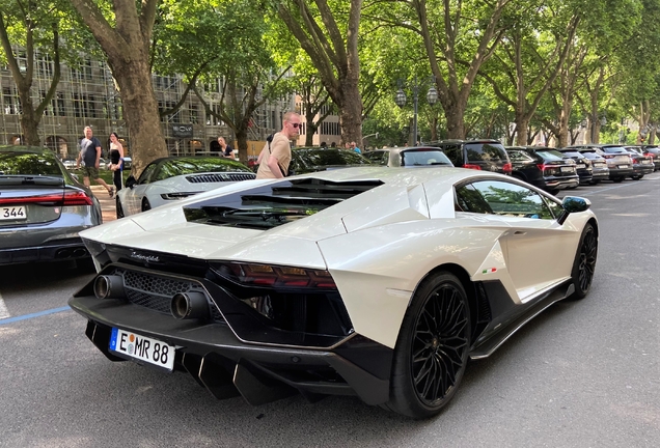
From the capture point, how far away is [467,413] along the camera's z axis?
111 inches

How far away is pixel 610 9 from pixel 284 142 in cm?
2040

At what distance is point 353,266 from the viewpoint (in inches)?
89.0

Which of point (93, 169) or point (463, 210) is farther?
point (93, 169)

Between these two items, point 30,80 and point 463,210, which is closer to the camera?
point 463,210

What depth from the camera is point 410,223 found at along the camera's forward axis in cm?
277

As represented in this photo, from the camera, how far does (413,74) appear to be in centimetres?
2589

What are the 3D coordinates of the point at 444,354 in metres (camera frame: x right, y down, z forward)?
(0.64, 0.73, 2.81)

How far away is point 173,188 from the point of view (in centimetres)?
783

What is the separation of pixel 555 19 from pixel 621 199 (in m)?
12.0

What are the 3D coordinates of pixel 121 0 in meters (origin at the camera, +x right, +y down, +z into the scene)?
(-3.77, -4.05, 9.08)

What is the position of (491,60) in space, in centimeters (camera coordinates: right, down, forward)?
(940, -952, 2916)

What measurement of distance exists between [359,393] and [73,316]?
11.0 ft

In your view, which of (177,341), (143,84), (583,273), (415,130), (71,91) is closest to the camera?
(177,341)

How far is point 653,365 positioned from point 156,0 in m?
10.4

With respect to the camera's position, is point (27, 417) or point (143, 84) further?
point (143, 84)

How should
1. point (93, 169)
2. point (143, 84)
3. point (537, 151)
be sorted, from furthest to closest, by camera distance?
point (537, 151) > point (93, 169) > point (143, 84)

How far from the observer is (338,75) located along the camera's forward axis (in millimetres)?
14617

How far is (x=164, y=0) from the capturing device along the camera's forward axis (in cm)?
1931

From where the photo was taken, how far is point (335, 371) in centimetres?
230

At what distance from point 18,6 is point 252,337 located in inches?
810

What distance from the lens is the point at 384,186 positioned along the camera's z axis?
3201mm

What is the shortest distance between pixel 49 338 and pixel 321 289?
9.58 ft
